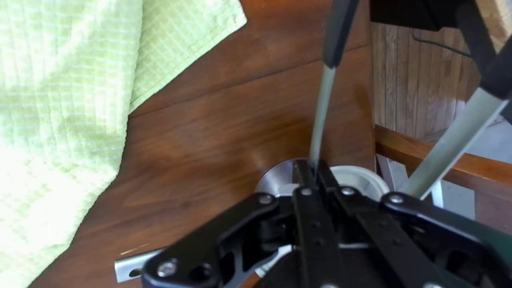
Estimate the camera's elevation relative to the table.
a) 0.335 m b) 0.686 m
a)
